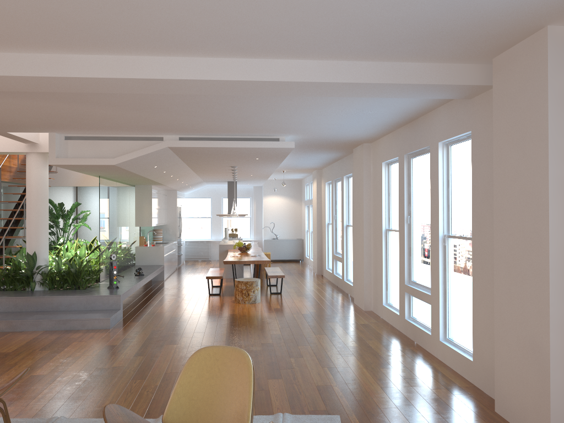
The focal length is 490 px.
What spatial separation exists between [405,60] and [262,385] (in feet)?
10.1

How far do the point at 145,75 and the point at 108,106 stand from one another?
60.7 inches

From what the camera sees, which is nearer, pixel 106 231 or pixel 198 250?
pixel 106 231

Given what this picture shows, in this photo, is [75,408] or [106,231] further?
[106,231]

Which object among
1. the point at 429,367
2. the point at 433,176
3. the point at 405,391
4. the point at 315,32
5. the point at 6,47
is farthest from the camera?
the point at 433,176

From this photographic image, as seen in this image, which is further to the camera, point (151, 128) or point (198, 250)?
point (198, 250)

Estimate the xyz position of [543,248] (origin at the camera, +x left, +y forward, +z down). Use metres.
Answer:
(-1.74, 3.25, 0.25)

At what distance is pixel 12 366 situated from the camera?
507 centimetres

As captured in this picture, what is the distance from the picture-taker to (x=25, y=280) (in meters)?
7.81

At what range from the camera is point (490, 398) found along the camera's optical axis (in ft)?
13.6

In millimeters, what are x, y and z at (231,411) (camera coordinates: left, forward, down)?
(294, 2851, 1165)

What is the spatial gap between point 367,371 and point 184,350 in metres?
2.14

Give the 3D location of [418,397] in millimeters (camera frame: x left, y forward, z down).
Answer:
(-1161, 4160, 1588)

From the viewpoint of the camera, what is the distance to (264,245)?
16.0 m

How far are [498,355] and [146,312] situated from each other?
18.5 ft

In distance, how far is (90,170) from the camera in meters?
7.65

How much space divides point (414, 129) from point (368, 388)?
123 inches

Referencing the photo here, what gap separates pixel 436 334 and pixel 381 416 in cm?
180

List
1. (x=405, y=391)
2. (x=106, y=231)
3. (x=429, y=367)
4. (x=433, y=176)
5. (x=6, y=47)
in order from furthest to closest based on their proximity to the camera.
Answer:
(x=106, y=231) > (x=433, y=176) > (x=429, y=367) > (x=405, y=391) > (x=6, y=47)

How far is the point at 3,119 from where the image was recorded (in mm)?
5770

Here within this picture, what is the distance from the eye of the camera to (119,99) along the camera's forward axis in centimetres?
483

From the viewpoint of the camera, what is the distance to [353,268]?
9153 millimetres

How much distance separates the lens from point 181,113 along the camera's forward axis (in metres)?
5.47
